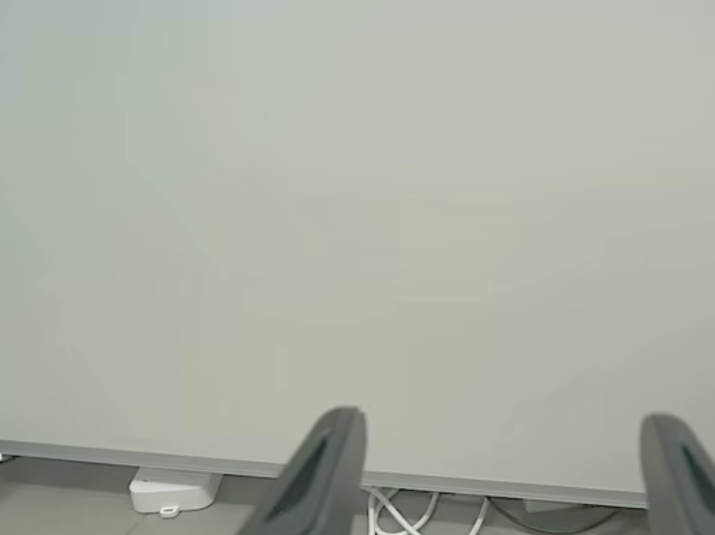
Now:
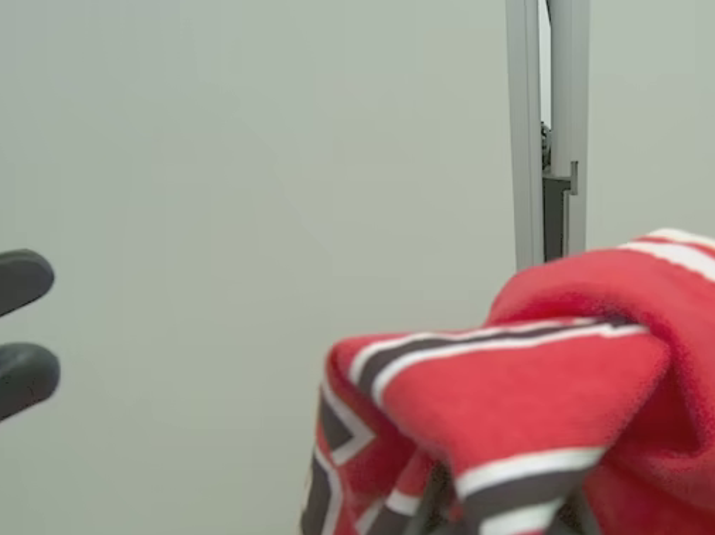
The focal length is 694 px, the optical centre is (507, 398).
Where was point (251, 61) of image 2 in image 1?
out of view
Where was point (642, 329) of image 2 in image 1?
out of view
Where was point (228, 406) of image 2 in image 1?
[502, 310]
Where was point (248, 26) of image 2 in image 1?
out of view
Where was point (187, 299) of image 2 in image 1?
[486, 176]
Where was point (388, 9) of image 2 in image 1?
out of view
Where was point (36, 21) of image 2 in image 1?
out of view
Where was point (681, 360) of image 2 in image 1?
moved
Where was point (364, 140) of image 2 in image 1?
out of view
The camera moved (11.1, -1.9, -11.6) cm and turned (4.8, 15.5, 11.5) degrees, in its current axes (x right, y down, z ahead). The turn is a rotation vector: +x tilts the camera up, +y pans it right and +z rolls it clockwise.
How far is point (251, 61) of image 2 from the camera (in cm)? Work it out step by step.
In image 1: out of view, so can't triangulate
Depth ≈ 61.3 cm
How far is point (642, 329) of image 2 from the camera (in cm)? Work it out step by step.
In image 1: out of view, so can't triangulate
Depth ≈ 9.0 cm
